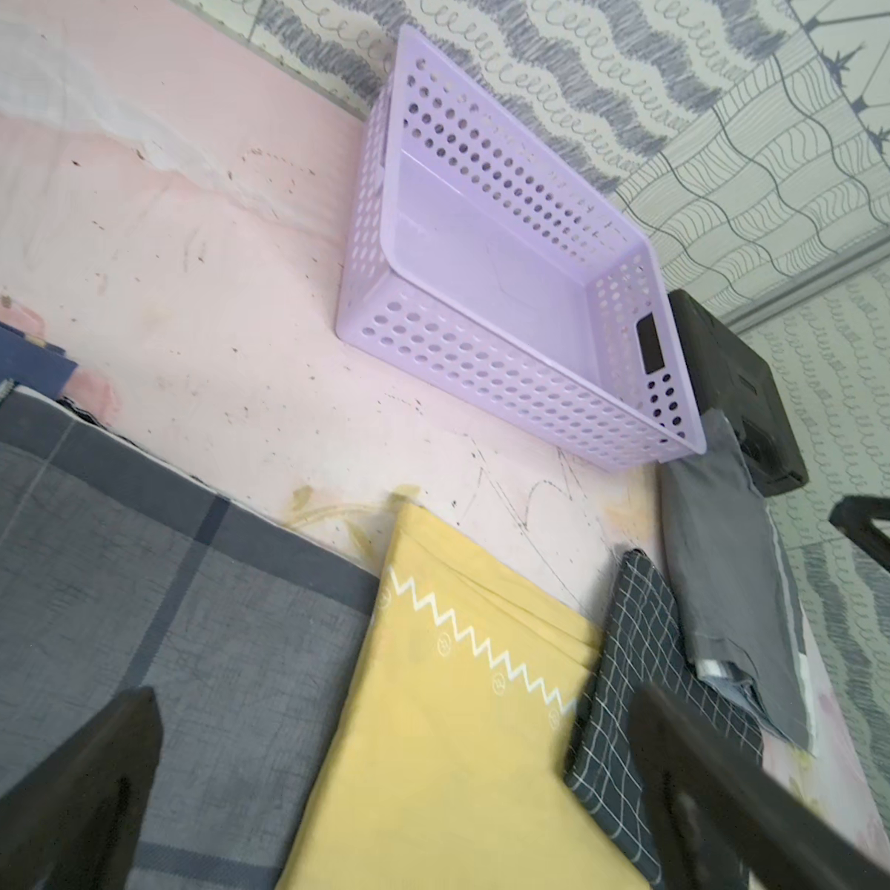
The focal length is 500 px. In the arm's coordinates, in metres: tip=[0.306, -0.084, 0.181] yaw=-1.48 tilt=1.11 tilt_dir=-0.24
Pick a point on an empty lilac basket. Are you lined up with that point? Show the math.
Empty lilac basket: at (499, 371)
Spot straight below the gripper: (190, 739)
Gap right in the image ≈ 0.156 m
Gap up in the image ≈ 0.212 m
Image right, in the arm's axes = (cos(yaw), sin(yaw)) = (cos(-1.48), sin(-1.48)) = (0.091, -0.996)
Image up, in the arm's axes = (-sin(yaw), cos(yaw)) = (0.996, 0.091)
Move = gap right × image right + gap up × image up = 0.156 × (0.091, -0.996) + 0.212 × (0.996, 0.091) = (0.225, -0.136) m
New position = tip + move = (0.306, -0.084) + (0.225, -0.136) = (0.531, -0.220) m
Length of the move = √(0.225² + (-0.136)²) = 0.263 m
Lined up (within 0.02 m)? 0.263 ≥ 0.02, so no
